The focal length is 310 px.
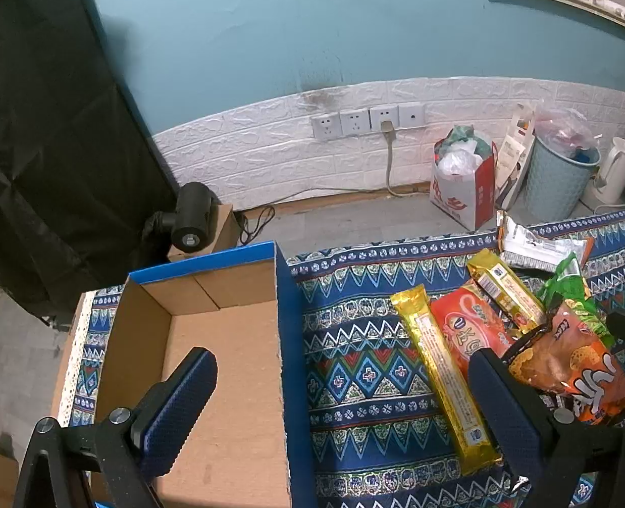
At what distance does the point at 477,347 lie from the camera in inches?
11.42

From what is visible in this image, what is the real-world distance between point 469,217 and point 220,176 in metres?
0.801

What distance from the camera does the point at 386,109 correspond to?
2.654 ft

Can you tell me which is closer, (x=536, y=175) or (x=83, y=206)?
(x=83, y=206)

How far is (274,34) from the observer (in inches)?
25.37

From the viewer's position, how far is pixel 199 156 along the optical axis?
3.037 feet

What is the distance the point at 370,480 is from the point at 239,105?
89.9cm

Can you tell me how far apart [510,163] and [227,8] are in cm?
92.4

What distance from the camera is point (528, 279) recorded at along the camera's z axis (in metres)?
0.361

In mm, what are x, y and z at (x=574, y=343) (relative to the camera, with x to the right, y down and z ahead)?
(247, 85, 207)

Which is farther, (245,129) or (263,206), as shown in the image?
(263,206)

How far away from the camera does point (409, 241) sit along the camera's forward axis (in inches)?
16.45

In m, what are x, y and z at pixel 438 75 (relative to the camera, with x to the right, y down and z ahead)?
(0.342, -0.505, 0.711)

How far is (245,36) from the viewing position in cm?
64.4

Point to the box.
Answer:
(221, 375)

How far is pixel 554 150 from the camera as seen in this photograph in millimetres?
643

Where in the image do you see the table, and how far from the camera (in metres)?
(368, 365), 0.322 metres

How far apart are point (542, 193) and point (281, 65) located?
878mm

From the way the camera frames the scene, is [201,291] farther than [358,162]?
No
